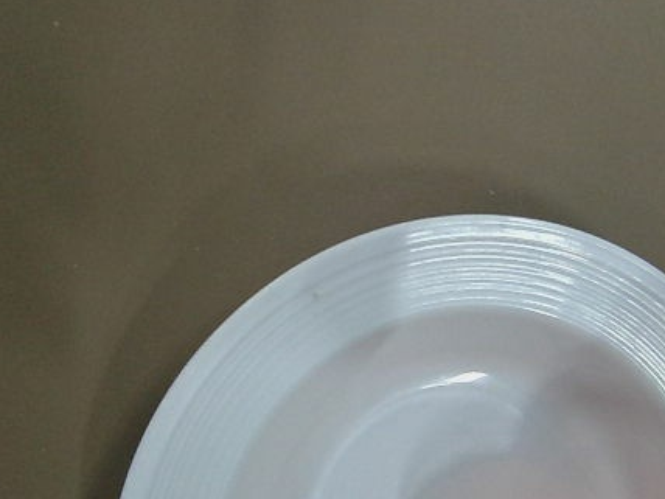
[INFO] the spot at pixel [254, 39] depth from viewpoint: 251 millimetres.
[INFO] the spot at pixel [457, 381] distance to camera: 247 millimetres.
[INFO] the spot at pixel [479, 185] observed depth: 261 millimetres.
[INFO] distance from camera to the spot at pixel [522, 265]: 228 millimetres.
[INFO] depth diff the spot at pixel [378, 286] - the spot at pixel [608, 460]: -35 millimetres.
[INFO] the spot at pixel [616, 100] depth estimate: 265 millimetres.
